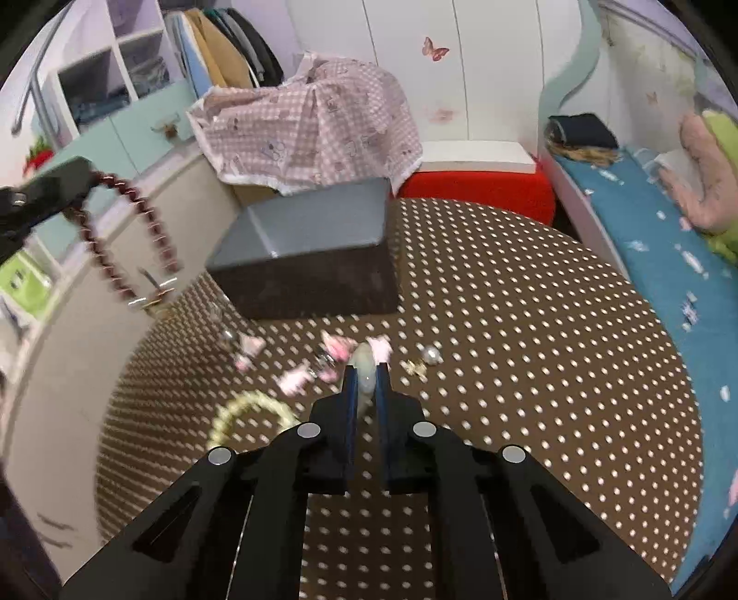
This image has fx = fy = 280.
Q: Is the distance from the camera to the surface at (331, 387) greater than the distance to the surface at (244, 130)? (Y/N)
A: N
Q: closer one? the surface at (309, 172) / the surface at (396, 186)
A: the surface at (309, 172)
Q: Does the surface at (364, 525) lie farther from the camera than the surface at (494, 128)? (Y/N)
A: N
Q: Tell me the distance from the viewpoint to the surface at (322, 507). Give it in cm.
A: 13.7 cm
Q: How much distance lies between the surface at (396, 186) and the surface at (309, 172), point to point? Give it in cm.
A: 44.5 cm
Q: I need the actual distance from the surface at (331, 387) to the surface at (322, 507), not the on-screen one. Give it in cm.
A: 8.2 cm
